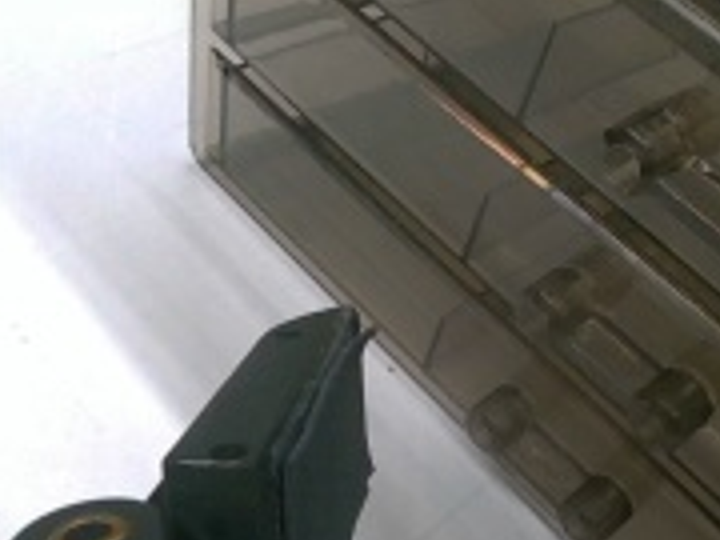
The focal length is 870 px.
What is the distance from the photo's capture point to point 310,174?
0.620 feet

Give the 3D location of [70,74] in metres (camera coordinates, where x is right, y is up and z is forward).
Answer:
(-0.071, 0.048, 0.240)

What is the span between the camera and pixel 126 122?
0.761 feet

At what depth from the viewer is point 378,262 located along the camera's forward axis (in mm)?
183

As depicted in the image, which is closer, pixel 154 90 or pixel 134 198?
pixel 134 198

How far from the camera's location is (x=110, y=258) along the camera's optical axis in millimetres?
203

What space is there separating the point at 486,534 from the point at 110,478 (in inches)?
2.83

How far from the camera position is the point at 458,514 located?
6.80 inches

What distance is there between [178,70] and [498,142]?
0.129m

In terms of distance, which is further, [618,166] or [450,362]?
[450,362]

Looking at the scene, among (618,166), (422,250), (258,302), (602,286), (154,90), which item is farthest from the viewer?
(154,90)

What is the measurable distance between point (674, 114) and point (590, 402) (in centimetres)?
5.6

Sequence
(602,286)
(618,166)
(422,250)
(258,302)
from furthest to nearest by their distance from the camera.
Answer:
(258,302) > (422,250) > (602,286) > (618,166)

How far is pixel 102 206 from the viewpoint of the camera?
21.2cm

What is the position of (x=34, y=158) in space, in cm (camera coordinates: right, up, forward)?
(-7.3, 2.5, 21.9)

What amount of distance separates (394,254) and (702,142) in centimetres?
7.6

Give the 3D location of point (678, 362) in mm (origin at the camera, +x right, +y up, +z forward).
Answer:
(50, -14, 132)

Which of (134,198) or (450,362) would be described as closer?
(450,362)

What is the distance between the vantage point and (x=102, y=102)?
235mm

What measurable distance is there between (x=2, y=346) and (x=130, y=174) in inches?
2.16

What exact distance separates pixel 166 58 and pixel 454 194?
122mm

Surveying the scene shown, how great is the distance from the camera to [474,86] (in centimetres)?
14.4

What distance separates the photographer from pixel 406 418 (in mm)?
186
